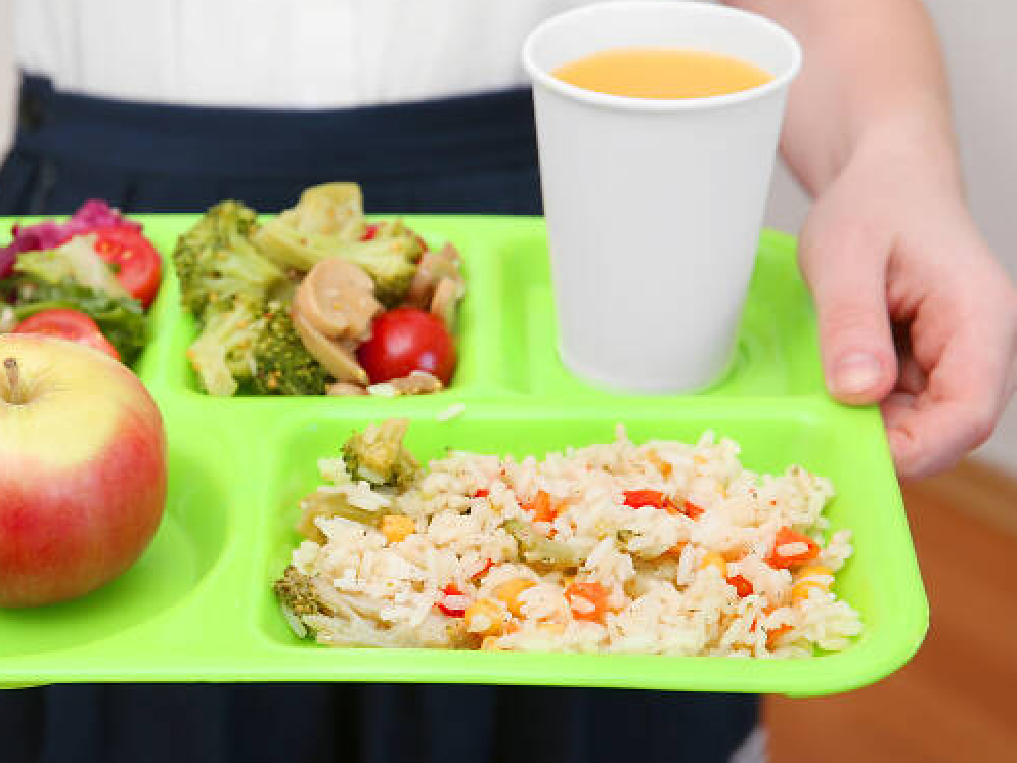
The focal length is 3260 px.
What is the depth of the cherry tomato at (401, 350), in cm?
95.1
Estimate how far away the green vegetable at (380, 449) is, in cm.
90.7
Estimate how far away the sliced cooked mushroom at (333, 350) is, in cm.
94.7
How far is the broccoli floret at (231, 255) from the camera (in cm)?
97.0
